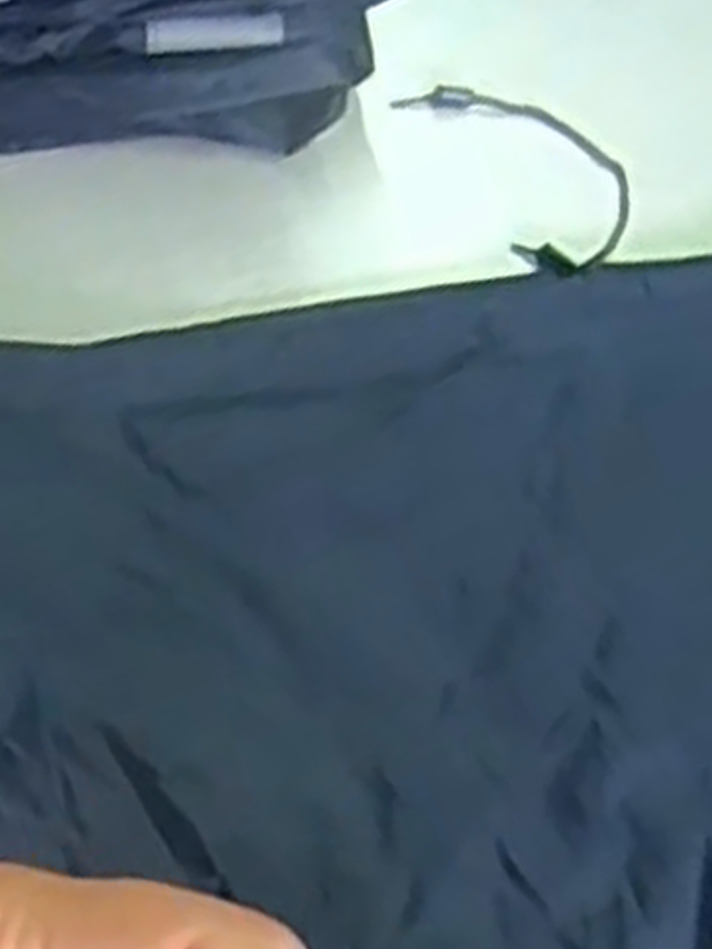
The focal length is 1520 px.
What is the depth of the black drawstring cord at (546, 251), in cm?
58.9
